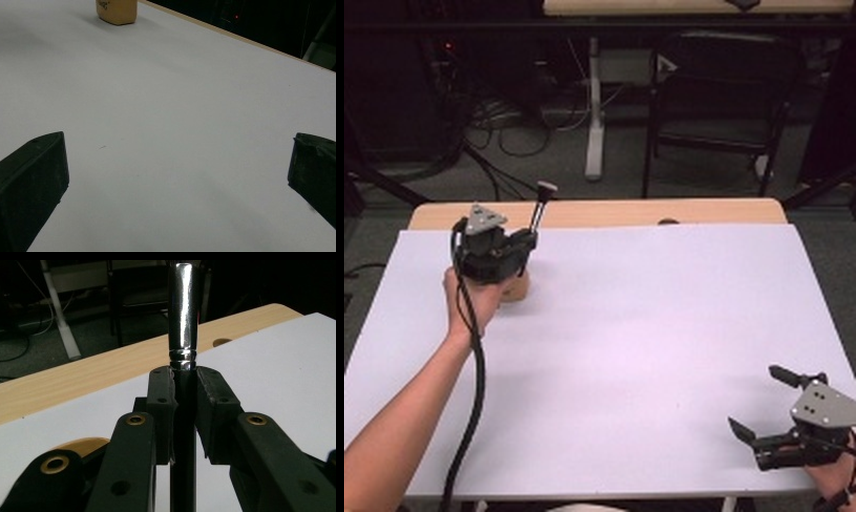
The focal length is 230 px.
### What's the camera's distance to the block at <117, 11>, in meters? Leave out the unit.
0.417

### What's the camera's distance to the point at <284, 144>, in meters? Leave out the unit.
0.233

### What's the camera's distance to the point at <273, 87>, in meters? Leave out the unit.
0.325

### What's the camera's distance to the point at <320, 152>, in meters? Leave out the unit.
0.079

### What's the camera's distance to the point at <205, 141>, in meters? Leave out the unit.
0.219

### What's the camera's distance to the point at <74, 137>, in meters? Leave out the unit.
0.197

